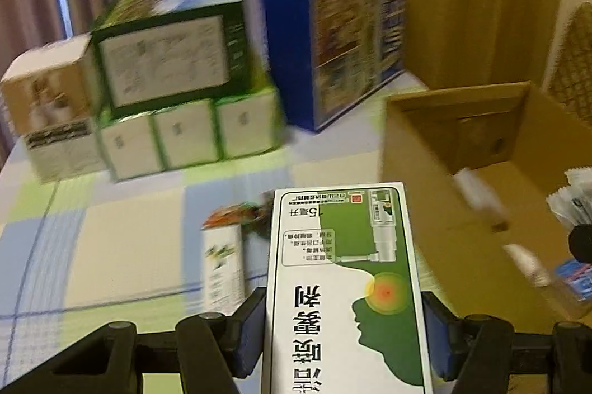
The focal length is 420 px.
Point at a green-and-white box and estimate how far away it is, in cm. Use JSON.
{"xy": [346, 345], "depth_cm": 12.9}
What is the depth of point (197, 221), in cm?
48.9
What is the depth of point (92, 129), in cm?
51.1
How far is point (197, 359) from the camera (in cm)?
8.0
